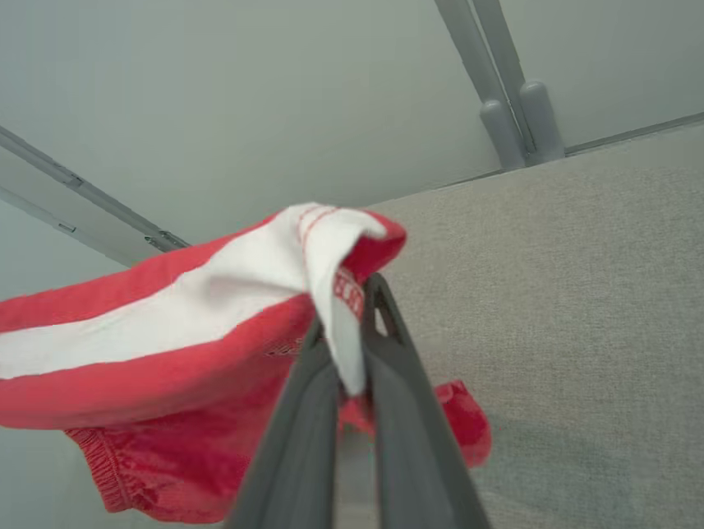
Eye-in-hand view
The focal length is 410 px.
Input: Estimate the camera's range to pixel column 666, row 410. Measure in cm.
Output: Pixel column 666, row 410 has a depth from the camera of 23.5 centimeters.
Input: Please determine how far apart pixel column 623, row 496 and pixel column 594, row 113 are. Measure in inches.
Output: Pixel column 623, row 496 and pixel column 594, row 113 sit about 19.3 inches from each other.
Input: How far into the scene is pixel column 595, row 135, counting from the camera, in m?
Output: The estimated depth of pixel column 595, row 135 from the camera is 0.569 meters.
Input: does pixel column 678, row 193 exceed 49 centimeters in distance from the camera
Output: No.
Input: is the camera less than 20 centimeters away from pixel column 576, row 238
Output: No.
